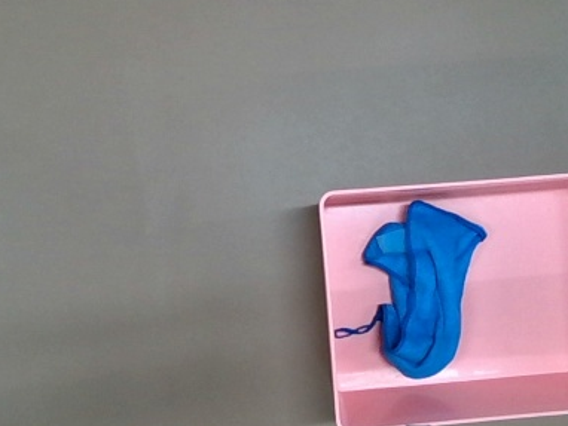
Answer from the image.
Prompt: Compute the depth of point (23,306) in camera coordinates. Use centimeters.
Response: 65.0cm

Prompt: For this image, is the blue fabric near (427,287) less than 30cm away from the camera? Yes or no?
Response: No

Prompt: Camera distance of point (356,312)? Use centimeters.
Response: 66.0cm

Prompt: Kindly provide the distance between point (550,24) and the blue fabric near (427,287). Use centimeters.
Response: 33.5cm

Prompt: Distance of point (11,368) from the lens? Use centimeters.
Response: 64.9cm

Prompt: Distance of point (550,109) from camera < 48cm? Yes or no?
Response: No

